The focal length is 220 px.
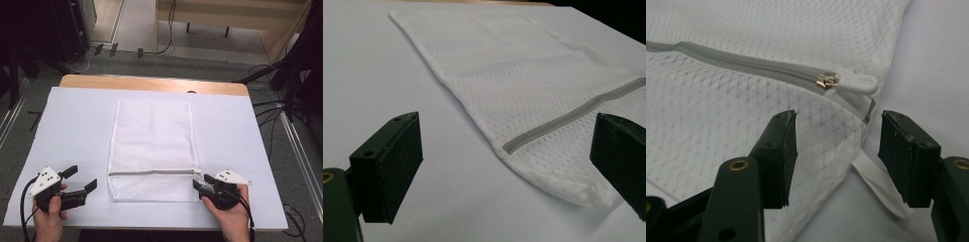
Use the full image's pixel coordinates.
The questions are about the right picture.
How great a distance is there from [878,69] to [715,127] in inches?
4.56

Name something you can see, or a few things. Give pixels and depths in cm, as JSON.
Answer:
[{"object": "metal zipper slider", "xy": [827, 80], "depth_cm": 13.2}]

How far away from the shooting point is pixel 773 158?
7.1cm

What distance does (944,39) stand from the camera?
0.478ft

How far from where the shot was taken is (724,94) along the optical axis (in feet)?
0.545

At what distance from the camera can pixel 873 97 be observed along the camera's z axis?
0.117 m

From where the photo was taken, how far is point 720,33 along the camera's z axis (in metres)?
0.207

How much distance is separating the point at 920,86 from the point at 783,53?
0.103m

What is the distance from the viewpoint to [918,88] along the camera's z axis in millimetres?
129

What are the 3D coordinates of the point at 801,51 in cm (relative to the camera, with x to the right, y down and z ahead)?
(-0.4, -5.3, 16.8)

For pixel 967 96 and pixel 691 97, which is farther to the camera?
pixel 691 97

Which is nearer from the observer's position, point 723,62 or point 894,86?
point 894,86

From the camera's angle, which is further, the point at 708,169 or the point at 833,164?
the point at 708,169

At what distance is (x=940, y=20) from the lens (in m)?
0.156

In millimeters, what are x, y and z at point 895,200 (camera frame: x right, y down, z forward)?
(42, 38, 101)

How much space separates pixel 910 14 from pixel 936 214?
160 mm

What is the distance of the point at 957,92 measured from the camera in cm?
12.1
